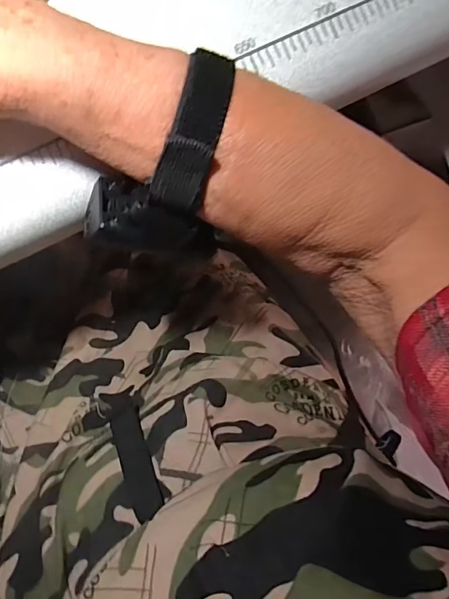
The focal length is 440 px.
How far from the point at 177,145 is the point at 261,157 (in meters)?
0.039

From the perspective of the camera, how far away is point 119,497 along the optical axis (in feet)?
0.962

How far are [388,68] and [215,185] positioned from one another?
15.7 centimetres

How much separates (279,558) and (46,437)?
0.238 m

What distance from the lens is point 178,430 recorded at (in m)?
0.324

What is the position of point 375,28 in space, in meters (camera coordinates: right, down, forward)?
(0.082, -0.152, 0.266)

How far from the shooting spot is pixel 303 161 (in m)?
0.202

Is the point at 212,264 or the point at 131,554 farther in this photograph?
the point at 212,264

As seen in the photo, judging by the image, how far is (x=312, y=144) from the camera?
20.1 centimetres

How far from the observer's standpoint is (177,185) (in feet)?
0.630

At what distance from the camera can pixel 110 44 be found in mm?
178

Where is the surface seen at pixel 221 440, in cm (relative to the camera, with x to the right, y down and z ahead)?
(-0.4, 10.5, 32.9)

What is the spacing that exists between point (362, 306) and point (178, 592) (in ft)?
0.571

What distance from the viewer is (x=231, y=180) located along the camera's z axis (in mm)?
198

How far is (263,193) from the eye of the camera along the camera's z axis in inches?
8.03

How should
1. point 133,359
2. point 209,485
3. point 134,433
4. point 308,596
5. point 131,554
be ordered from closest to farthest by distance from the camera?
point 308,596 → point 131,554 → point 209,485 → point 134,433 → point 133,359

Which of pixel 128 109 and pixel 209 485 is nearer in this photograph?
pixel 128 109

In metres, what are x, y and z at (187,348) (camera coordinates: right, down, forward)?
(-0.038, 0.047, 0.419)

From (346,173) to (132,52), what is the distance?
0.105m

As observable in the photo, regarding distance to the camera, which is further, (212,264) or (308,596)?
(212,264)

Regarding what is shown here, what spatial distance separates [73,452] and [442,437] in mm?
270

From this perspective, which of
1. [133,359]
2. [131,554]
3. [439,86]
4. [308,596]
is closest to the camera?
[308,596]

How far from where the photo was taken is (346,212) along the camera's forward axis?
0.695ft
